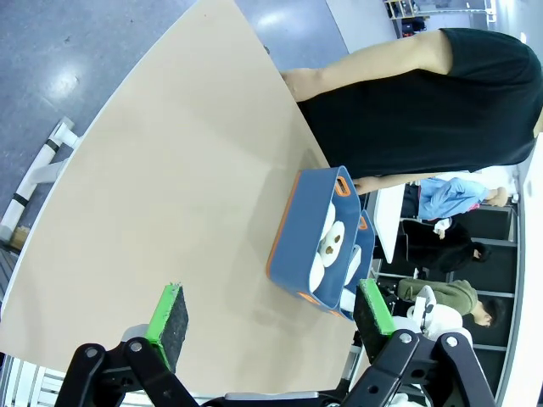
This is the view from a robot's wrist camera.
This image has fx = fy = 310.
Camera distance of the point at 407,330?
0.096 meters.
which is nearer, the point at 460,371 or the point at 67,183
The point at 460,371.
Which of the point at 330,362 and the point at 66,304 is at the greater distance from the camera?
The point at 330,362.
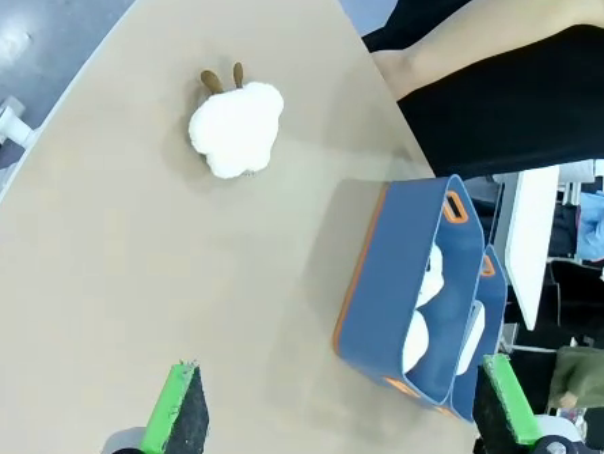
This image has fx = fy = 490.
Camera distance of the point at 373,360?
0.547 meters.
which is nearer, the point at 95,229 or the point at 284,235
The point at 95,229.
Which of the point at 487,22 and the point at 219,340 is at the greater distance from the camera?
The point at 487,22.
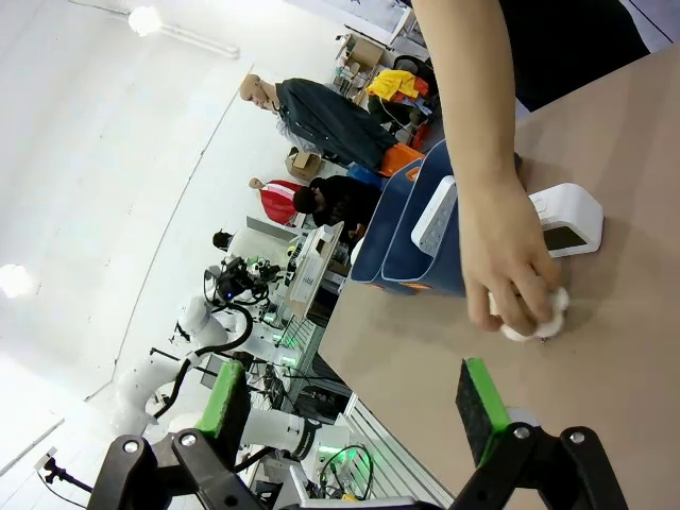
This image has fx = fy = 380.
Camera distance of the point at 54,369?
3.259 meters.
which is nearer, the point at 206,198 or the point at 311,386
The point at 311,386.
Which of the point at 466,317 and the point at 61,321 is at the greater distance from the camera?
The point at 61,321.
